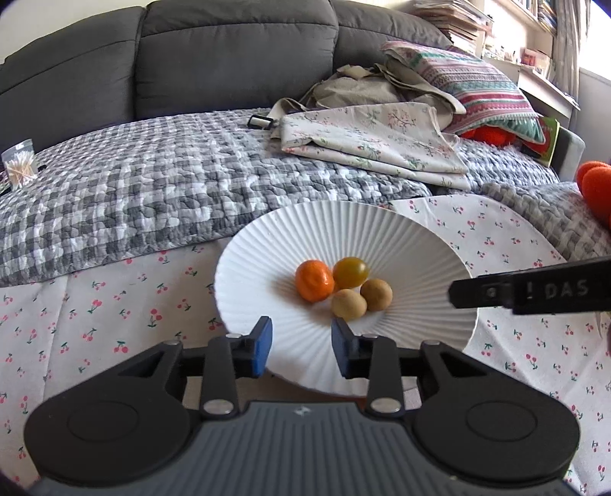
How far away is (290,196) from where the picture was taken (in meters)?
0.32

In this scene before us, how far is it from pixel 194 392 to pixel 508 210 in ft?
1.49

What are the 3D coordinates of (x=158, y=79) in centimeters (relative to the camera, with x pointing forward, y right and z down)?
(58.2, -38.1, -47.4)

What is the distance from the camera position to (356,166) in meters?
0.37

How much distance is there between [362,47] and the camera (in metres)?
0.70

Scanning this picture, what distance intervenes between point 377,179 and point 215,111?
508mm

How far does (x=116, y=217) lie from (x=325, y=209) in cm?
23.5

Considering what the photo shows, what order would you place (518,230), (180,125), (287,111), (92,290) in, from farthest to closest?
(287,111) > (180,125) > (518,230) > (92,290)

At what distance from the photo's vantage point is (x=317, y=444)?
0.05m

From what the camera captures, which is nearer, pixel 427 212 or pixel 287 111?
pixel 427 212

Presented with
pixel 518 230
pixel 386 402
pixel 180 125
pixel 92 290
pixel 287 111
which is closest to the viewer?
pixel 386 402

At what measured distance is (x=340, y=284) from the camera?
0.802 ft

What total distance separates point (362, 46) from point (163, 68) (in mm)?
598

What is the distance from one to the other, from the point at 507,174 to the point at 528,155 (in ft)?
0.92

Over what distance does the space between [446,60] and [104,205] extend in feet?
2.49

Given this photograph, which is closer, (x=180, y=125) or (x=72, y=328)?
(x=72, y=328)

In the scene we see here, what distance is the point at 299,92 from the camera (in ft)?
2.22

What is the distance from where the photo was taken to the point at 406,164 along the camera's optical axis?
38.6 cm

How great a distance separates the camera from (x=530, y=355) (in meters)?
0.19

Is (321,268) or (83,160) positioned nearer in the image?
(321,268)

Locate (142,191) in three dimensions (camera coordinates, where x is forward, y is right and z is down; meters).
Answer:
(0.286, -0.184, -0.075)

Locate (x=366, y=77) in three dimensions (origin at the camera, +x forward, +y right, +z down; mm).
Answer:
(619, 168, -465)

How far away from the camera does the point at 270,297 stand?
0.23 m
